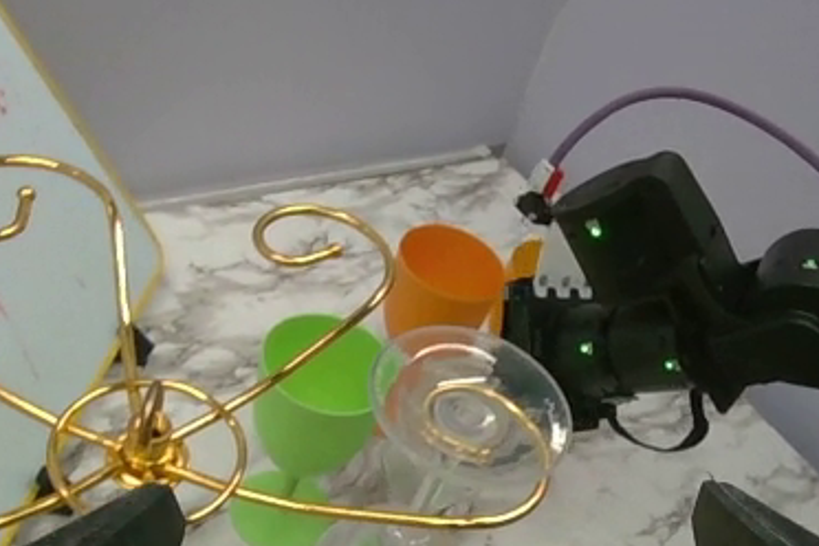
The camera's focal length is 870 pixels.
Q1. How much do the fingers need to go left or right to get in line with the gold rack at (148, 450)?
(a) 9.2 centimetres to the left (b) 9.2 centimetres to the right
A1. (a) 9.2 centimetres to the left

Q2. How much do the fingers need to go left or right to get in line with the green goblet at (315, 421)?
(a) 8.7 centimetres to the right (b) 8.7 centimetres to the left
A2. (b) 8.7 centimetres to the left

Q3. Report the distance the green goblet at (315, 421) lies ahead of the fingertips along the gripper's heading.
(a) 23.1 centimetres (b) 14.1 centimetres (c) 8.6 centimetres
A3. (a) 23.1 centimetres

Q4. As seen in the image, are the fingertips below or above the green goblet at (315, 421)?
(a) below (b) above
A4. (a) below

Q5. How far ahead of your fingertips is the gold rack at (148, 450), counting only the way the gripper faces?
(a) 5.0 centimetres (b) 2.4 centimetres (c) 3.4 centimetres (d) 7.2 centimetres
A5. (d) 7.2 centimetres

